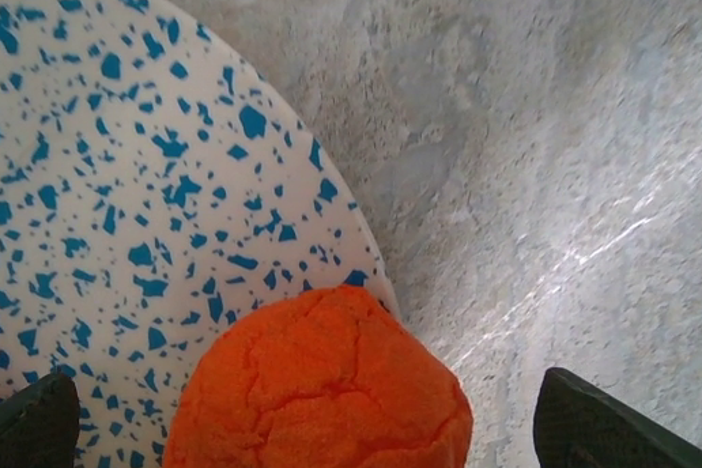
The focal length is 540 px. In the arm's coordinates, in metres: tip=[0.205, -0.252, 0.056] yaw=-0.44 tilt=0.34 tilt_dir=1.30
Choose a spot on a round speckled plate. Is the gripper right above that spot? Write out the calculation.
Round speckled plate: pixel (93, 187)
Where the gripper would land: (306, 399)
Offset right in the image ≈ -0.057 m
Offset up in the image ≈ 0.035 m
Image right, in the arm's axes = (cos(yaw), sin(yaw)) = (cos(-0.44), sin(-0.44)) = (0.905, -0.426)
Image up, in the arm's axes = (-sin(yaw), cos(yaw)) = (0.426, 0.905)
Move = offset right × image right + offset up × image up = -0.057 × (0.905, -0.426) + 0.035 × (0.426, 0.905) = (-0.037, 0.056) m
New position = tip + move = (0.205, -0.252) + (-0.037, 0.056) = (0.168, -0.196) m
Distance to move = √((-0.037)² + 0.056²) = 0.067 m
Lined up (within 0.02 m)? 0.067 ≥ 0.02, so no
